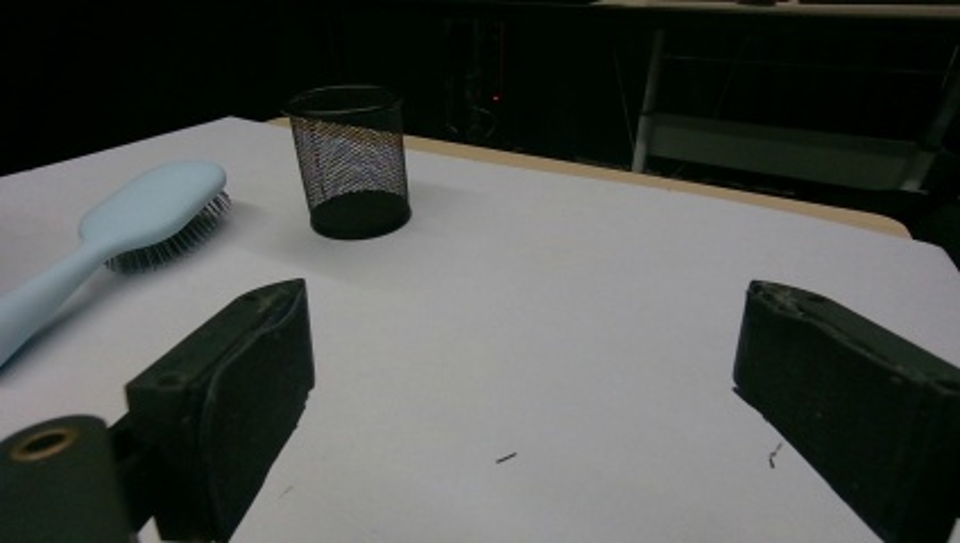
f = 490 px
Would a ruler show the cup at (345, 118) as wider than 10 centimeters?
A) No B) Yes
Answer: A)
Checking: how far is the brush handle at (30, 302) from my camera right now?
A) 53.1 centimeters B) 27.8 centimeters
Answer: B)
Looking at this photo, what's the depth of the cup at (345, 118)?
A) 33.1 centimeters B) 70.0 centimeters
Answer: A)
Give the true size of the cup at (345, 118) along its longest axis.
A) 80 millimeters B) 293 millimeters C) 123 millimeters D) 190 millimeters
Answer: C)
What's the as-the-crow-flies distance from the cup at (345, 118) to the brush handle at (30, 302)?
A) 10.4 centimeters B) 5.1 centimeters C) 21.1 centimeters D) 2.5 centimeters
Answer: C)
